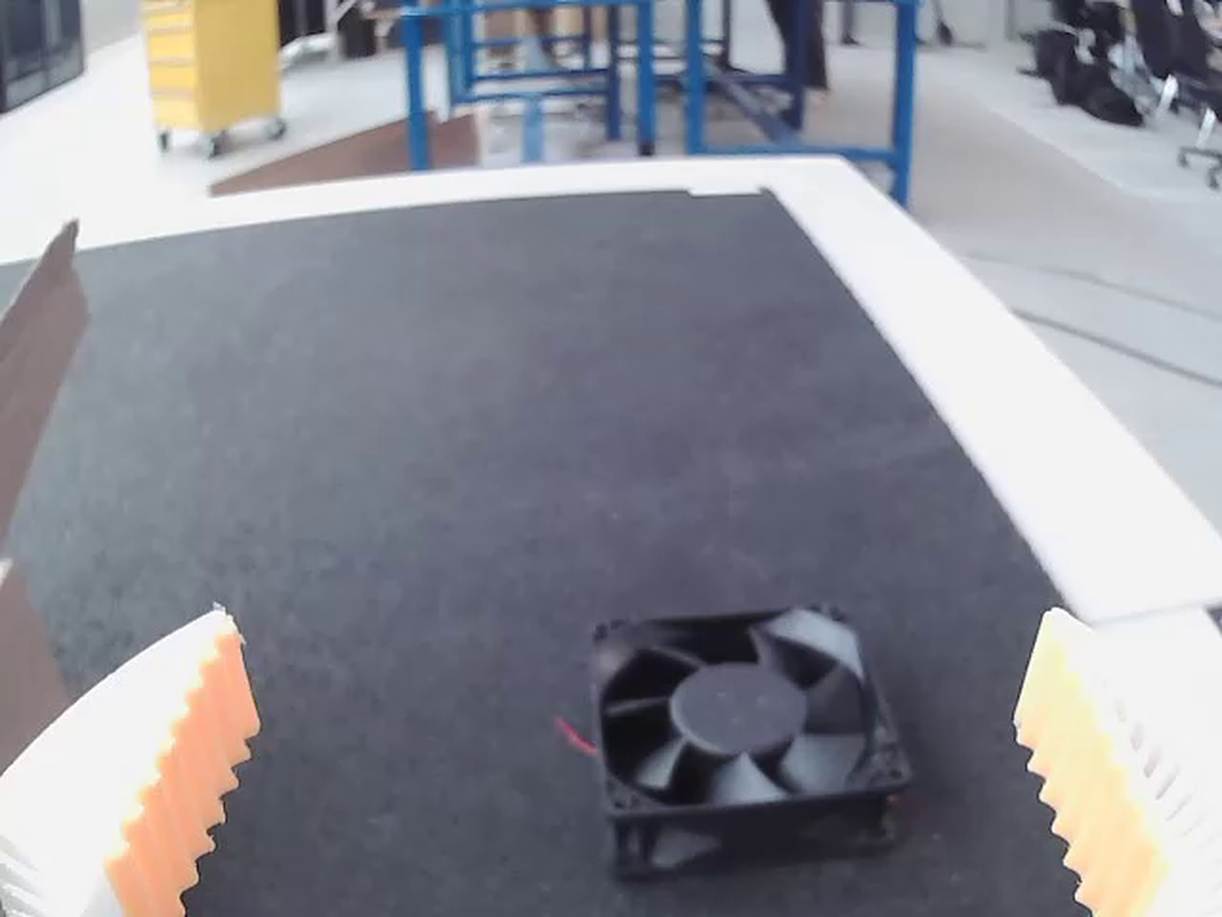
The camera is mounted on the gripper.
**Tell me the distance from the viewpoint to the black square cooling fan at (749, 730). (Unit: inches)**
13in.

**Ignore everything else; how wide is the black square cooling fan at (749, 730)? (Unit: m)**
0.09m.

